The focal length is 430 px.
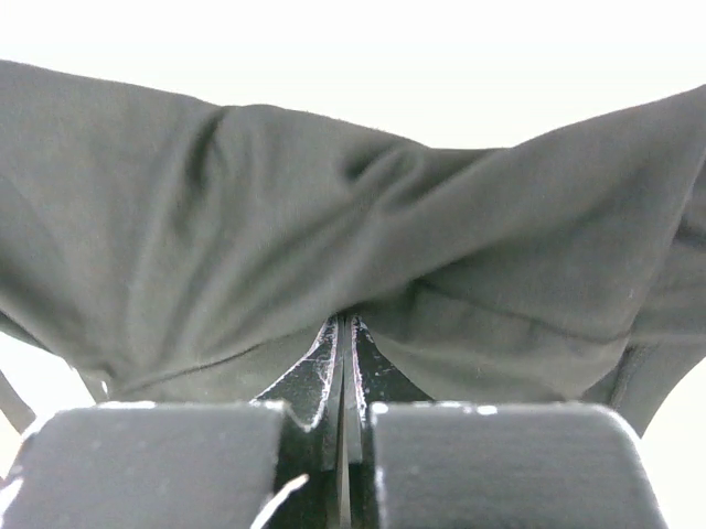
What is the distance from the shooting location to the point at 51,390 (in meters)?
0.19

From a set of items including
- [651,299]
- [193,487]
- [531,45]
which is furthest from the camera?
[651,299]

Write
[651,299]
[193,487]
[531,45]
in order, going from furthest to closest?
[651,299] → [531,45] → [193,487]

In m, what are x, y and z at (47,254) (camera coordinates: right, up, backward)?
(-0.117, 0.004, -0.165)

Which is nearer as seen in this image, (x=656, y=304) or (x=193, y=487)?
(x=193, y=487)

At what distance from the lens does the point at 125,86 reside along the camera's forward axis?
13.6 cm

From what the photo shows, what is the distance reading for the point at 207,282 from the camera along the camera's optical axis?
0.16 m

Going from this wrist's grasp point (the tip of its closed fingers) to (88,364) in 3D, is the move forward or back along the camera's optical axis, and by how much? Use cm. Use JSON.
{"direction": "forward", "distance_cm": 3.0}

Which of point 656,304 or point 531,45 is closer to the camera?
point 531,45

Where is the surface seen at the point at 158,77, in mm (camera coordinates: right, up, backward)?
(-60, 58, -133)

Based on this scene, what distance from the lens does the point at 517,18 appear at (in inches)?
4.50

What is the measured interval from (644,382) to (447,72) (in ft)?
0.41

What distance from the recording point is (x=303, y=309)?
5.87 inches

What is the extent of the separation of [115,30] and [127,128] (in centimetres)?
2.9

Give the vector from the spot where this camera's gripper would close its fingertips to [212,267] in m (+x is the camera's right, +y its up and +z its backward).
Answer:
(-0.048, 0.020, -0.005)

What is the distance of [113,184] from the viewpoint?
0.15 m

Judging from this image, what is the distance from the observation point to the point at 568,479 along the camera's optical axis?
0.03 meters

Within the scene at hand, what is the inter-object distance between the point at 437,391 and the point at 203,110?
0.12 metres

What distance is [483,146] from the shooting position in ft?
0.42

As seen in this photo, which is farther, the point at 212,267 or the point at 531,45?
the point at 212,267

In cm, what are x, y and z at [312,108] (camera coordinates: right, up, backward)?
(-1.2, 4.8, -13.0)

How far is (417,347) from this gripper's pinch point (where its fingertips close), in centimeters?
2.6

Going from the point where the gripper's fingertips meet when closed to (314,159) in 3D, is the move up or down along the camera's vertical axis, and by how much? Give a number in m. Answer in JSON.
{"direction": "up", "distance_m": 0.054}

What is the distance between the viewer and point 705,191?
12.3 cm

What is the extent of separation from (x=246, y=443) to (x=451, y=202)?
0.11 meters

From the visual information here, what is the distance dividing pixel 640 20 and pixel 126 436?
0.14 metres

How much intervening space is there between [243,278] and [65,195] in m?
0.07
